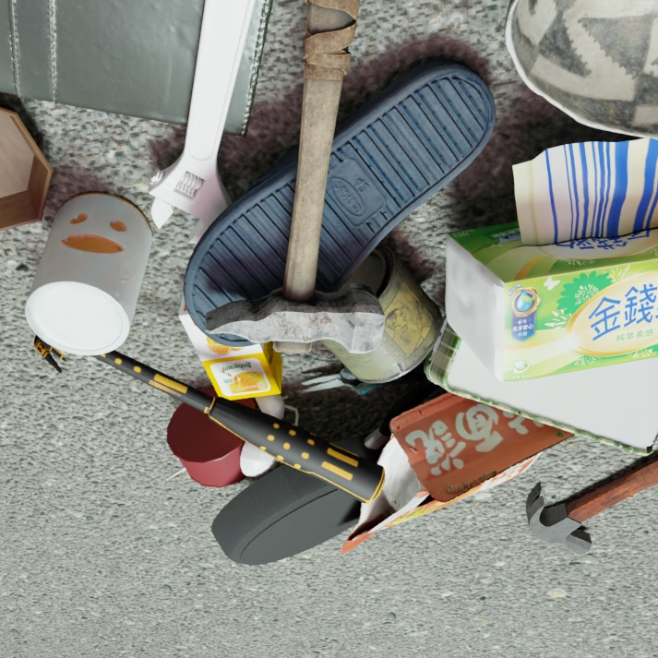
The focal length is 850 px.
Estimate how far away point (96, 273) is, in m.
0.627
